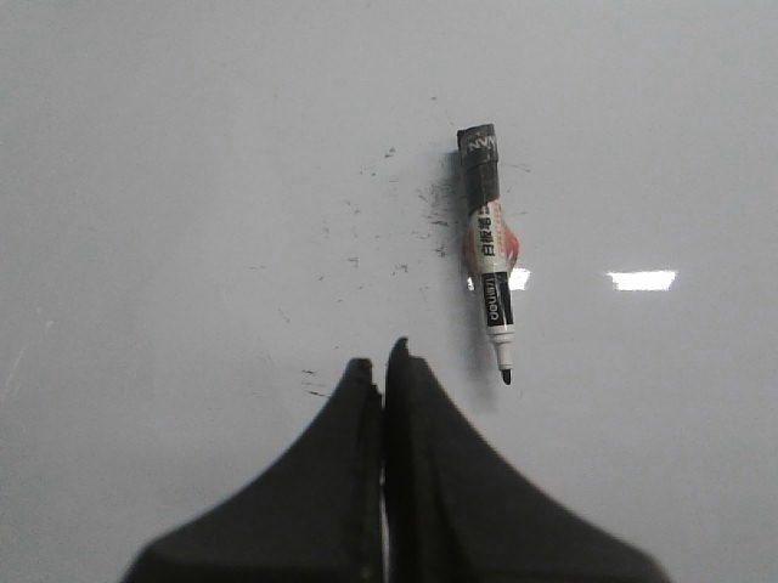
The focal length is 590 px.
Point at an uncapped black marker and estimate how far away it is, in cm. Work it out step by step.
Pixel: (488, 256)
Opposite edges: (477, 126), (502, 377)
Span in the image = √((502 - 477)² + (377 - 126)²) = 252 px
Actual span ≈ 13.9 cm
Distance = focal length × actual span / span in the image = 590 × 13.9 / 252 = 32.5 cm
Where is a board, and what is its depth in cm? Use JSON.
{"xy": [158, 184], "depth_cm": 38.1}
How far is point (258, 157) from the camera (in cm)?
37.6
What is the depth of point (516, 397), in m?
0.342
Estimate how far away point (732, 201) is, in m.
0.343
